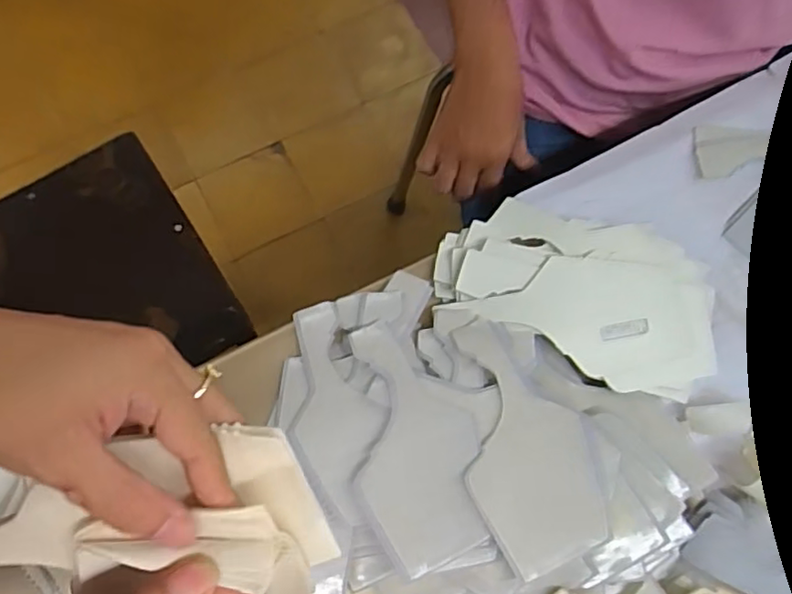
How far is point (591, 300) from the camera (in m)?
0.48
